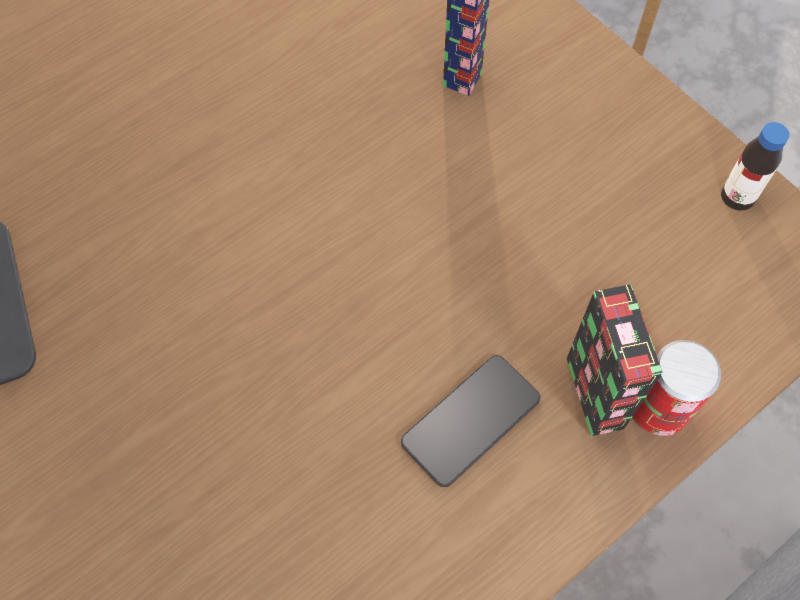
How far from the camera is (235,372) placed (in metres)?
1.06

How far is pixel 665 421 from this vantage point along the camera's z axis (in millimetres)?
977

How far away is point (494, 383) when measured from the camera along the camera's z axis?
1.04 m

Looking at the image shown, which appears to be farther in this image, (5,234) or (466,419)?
(5,234)

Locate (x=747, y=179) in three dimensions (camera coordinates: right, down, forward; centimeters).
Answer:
(40.9, -14.2, 109.0)

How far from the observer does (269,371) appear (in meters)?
1.06

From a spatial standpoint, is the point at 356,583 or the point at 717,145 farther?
the point at 717,145

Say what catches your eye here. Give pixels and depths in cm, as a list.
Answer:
- can (679, 387): 91.8 cm
- box (612, 360): 88.8 cm

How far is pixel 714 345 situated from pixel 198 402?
0.59 m

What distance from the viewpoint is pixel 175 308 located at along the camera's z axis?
3.597 ft

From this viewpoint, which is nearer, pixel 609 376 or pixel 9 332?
pixel 609 376

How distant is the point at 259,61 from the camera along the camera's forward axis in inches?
49.40

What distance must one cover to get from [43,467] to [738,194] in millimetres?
865

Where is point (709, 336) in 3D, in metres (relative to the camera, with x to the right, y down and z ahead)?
(0.359, 0.042, 1.074)

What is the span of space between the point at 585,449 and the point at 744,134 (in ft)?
4.36

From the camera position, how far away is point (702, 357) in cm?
93.2

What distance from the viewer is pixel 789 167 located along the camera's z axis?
2048 mm

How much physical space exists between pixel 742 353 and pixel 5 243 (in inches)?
34.85
